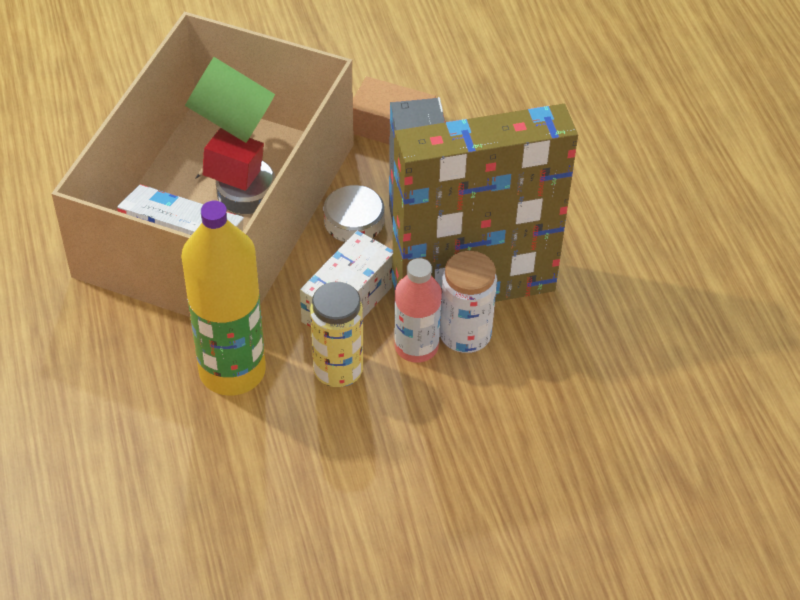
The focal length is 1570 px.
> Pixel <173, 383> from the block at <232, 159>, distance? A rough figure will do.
0.3 metres
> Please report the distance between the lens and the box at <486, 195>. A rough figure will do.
2.0 metres
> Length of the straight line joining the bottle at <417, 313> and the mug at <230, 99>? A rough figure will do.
0.4 metres
